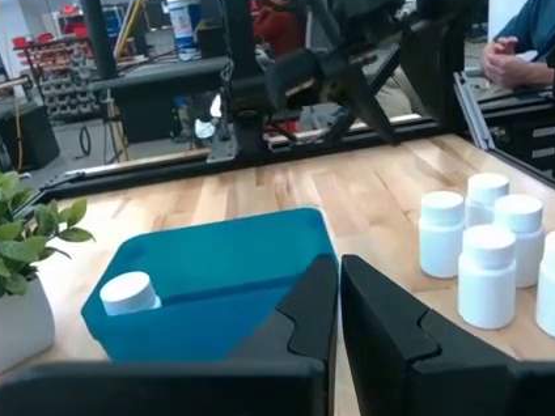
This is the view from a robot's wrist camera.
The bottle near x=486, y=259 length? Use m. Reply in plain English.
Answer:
In the real world, the longest dimension of the bottle near x=486, y=259 is about 0.080 m.
